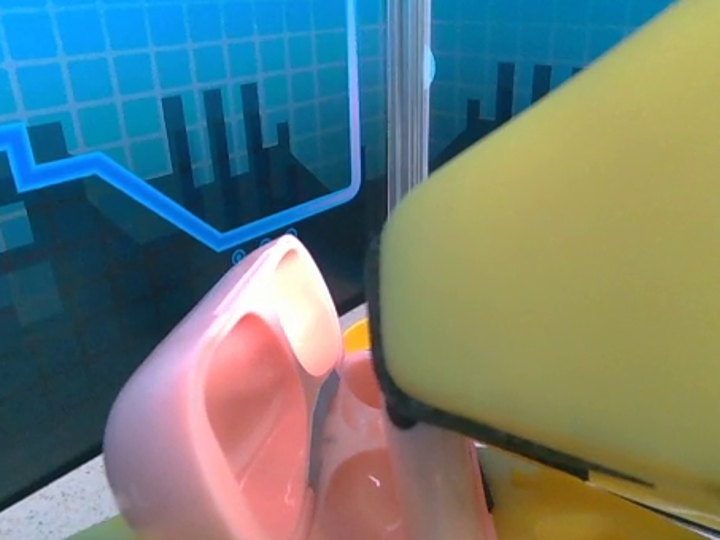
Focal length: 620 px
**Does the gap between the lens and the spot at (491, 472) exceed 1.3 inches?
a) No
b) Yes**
b

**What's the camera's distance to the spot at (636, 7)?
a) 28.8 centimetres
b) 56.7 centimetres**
b

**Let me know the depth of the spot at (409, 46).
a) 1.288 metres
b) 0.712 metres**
b

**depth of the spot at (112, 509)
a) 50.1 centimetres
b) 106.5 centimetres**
a

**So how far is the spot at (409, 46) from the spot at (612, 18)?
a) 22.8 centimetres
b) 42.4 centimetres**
a

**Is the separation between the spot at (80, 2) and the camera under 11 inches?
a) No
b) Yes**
a

